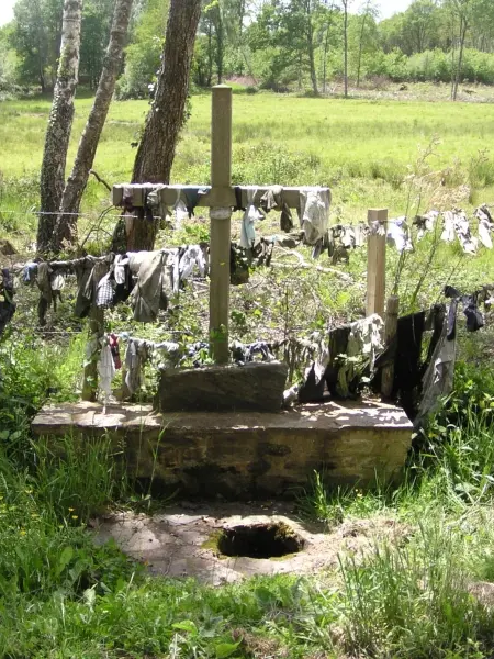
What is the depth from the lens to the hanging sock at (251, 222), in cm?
545.7
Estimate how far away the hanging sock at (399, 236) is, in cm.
590.6
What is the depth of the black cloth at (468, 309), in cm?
561.3
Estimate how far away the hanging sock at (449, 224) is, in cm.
600.8
